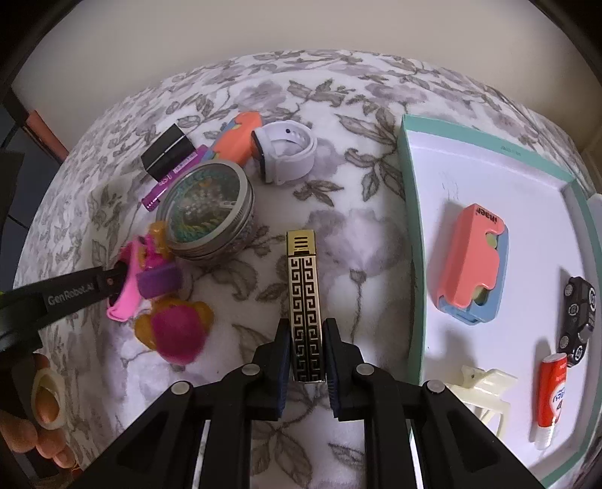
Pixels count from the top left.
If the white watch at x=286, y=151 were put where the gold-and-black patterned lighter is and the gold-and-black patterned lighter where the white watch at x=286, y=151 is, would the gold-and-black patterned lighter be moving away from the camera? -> Yes
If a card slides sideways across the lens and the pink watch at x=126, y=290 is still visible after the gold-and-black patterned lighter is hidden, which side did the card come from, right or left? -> Right
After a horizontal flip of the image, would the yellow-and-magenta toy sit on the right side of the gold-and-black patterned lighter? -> Yes
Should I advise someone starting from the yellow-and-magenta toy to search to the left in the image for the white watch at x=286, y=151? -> No
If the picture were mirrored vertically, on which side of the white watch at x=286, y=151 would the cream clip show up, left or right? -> Right
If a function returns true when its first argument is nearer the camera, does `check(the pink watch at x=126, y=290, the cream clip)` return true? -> No
